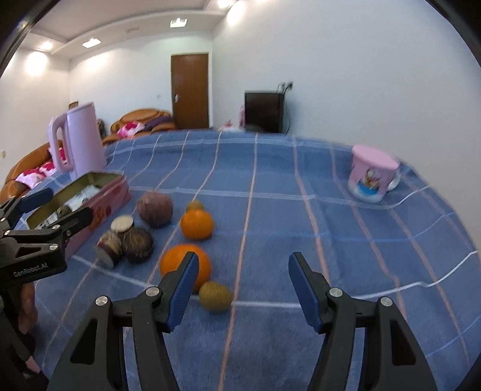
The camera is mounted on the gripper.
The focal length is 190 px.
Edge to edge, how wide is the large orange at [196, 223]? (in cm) A grasp on the large orange at [196, 223] requires a jaw opening of about 3.9 cm.
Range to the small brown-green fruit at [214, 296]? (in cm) The small brown-green fruit at [214, 296] has a depth from the camera of 13.1 cm.
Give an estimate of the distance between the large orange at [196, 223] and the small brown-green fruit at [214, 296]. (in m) Measured point to point, the large orange at [196, 223] and the small brown-green fruit at [214, 296] are 0.092 m apart.
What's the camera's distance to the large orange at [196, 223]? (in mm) In camera coordinates, the large orange at [196, 223] has a depth of 201 mm.
